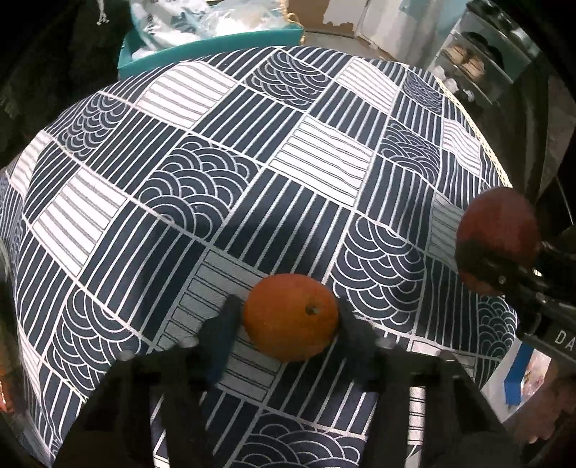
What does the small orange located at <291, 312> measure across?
Around 4.4 cm, I'd say.
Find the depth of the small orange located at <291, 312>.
That's 9.0 cm.
